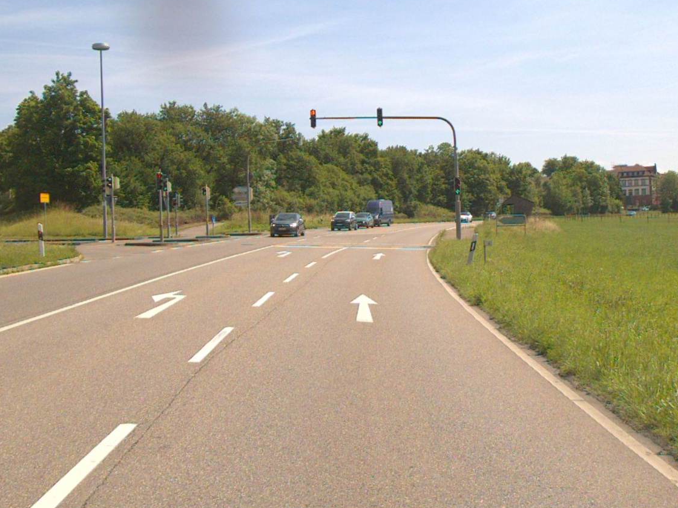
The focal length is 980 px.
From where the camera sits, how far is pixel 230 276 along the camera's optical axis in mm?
23716

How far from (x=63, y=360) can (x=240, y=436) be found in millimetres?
3852

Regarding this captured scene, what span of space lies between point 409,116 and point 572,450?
42.5 metres

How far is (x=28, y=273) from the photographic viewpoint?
25.0 metres

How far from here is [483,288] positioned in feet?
59.7

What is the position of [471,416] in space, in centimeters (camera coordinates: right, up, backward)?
(103, -120, -760)

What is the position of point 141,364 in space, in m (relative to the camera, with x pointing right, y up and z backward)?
(-1.99, -1.07, -9.96)

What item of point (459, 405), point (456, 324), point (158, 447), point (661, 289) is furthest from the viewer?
point (661, 289)

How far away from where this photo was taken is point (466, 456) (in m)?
6.41

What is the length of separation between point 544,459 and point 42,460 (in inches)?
125

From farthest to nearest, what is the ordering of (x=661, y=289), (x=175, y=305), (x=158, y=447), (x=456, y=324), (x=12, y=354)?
(x=661, y=289)
(x=175, y=305)
(x=456, y=324)
(x=12, y=354)
(x=158, y=447)

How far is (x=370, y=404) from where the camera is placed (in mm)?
8026

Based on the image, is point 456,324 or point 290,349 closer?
point 290,349

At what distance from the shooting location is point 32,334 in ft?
40.2

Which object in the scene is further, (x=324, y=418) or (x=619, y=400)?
(x=619, y=400)

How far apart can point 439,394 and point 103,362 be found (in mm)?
3600

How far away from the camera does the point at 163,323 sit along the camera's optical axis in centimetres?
1385

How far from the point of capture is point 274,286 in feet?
69.0

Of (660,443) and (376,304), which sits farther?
(376,304)

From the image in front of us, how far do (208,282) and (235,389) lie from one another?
13044 millimetres

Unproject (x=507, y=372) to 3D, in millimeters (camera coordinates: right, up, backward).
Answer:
(1709, -1142, -9935)

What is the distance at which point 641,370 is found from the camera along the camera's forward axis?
872 cm

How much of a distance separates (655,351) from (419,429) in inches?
140
